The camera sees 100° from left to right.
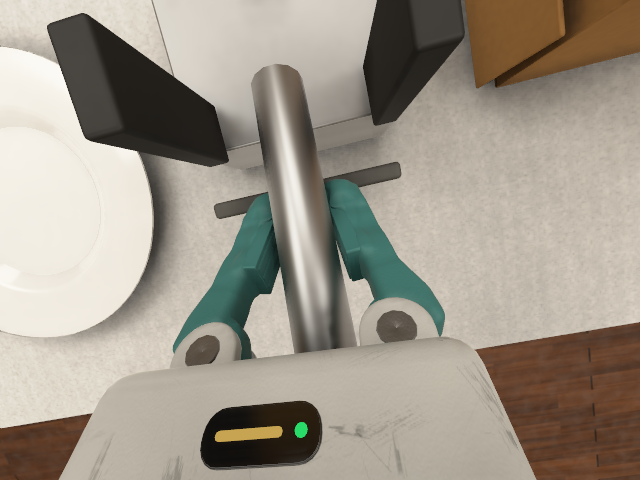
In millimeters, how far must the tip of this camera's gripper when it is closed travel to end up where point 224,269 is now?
46

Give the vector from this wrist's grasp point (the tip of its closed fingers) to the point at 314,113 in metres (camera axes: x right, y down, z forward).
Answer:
(0.003, -0.059, 0.036)

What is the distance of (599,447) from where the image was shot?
1091 millimetres

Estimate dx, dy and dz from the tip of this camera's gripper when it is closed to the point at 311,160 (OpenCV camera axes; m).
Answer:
(0.003, -0.015, -0.023)

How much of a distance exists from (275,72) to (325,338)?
98mm

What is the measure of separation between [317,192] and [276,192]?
15 millimetres

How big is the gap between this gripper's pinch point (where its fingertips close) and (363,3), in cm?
12.1

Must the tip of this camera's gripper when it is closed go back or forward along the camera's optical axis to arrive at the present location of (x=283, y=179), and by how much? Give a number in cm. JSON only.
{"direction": "back", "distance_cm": 2.7}

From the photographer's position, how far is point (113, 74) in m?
0.08

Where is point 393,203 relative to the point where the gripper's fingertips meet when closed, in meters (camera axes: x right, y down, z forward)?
(0.072, -0.018, 0.120)

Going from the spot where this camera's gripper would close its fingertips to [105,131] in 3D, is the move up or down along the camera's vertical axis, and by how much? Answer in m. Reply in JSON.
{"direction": "up", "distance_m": 0.018}

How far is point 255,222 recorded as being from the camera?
0.11 m

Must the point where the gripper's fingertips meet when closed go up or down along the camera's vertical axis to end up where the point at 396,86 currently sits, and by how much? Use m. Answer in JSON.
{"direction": "up", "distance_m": 0.042}

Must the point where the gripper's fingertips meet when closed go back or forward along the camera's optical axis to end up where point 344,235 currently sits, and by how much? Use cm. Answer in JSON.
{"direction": "back", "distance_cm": 3.0}

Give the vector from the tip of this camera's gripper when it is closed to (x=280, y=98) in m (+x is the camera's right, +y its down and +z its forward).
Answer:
(-0.009, -0.038, -0.021)

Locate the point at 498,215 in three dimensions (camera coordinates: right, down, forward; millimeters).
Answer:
(158, -22, 239)

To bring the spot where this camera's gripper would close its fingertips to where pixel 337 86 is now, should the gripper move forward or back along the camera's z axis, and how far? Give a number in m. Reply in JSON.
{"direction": "forward", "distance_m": 0.033}

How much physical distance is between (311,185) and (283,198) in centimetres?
1.1

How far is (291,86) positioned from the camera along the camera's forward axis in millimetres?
103

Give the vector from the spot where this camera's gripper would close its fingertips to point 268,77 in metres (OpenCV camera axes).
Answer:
(-0.014, -0.047, -0.019)
